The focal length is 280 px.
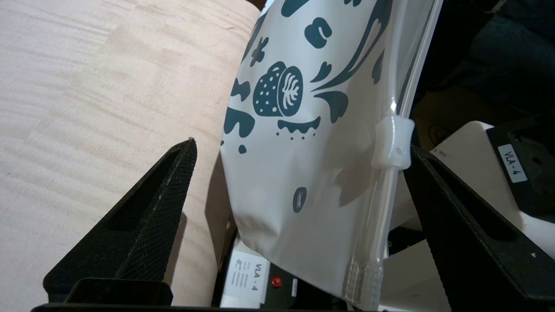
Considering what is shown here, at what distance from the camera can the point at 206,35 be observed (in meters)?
0.279

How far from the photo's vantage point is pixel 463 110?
1.626m

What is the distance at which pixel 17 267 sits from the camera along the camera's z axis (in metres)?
0.136

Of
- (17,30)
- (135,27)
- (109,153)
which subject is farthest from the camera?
(135,27)

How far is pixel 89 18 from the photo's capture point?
0.780ft

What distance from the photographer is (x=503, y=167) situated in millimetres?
248

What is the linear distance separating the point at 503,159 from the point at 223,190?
249 mm

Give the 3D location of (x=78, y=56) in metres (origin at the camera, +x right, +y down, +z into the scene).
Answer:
(-0.151, -0.081, 0.213)

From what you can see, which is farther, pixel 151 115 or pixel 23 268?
pixel 151 115

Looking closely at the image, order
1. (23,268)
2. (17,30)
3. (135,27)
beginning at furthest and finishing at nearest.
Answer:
(135,27), (17,30), (23,268)

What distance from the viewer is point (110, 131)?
19.0cm

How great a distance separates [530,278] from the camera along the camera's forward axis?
0.208 feet

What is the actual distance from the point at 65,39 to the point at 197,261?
0.200 metres

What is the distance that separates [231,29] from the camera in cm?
29.9

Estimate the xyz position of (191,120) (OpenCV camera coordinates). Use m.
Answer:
(-0.066, -0.032, 0.218)

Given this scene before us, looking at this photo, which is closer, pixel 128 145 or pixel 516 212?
pixel 128 145

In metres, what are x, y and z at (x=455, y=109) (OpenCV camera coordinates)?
(1.052, -0.309, 1.640)

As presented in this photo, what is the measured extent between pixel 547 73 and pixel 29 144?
1.825 meters

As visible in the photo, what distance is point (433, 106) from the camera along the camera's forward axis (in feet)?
5.513

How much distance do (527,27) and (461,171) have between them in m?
1.665

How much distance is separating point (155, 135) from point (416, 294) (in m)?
0.334

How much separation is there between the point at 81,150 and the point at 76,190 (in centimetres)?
2.8
